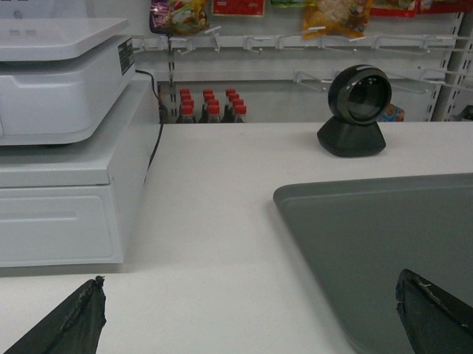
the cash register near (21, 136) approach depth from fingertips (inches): 7.3
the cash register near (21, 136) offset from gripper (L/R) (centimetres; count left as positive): 15.2
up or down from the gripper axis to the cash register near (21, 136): down
